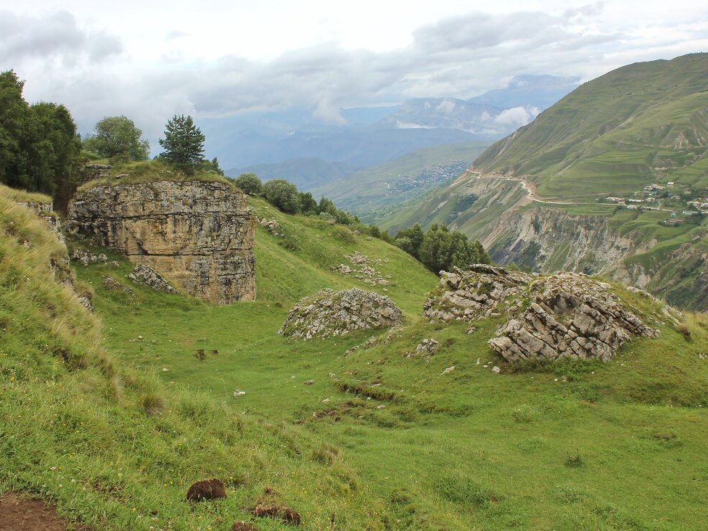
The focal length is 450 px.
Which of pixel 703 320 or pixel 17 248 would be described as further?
pixel 703 320

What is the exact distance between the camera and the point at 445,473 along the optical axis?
13.1 meters

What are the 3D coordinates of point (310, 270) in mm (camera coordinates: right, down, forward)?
(-5311, 686, 54743)

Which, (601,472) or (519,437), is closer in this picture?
(601,472)

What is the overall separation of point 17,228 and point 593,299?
904 inches

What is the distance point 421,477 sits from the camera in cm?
1285

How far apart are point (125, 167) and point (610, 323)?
123ft

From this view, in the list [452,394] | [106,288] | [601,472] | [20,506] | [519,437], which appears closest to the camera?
[20,506]

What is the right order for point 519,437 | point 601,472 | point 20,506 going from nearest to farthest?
1. point 20,506
2. point 601,472
3. point 519,437

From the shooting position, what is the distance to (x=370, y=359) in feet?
78.0

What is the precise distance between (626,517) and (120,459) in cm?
1166

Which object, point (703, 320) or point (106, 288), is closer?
point (703, 320)

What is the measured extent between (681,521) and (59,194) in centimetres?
4451

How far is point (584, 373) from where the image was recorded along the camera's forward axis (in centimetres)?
1791

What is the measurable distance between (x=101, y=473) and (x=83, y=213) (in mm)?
35213

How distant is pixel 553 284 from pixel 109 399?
744 inches

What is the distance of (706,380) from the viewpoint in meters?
16.9

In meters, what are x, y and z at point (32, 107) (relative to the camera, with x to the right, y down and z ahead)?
(-25.41, -12.46, 35.93)

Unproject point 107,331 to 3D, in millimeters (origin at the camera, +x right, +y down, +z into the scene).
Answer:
(-15438, 4133, 28426)

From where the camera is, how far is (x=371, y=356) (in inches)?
947

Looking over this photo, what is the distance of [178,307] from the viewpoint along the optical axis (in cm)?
3547

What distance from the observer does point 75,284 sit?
20967 mm

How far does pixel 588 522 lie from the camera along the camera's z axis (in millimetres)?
10844
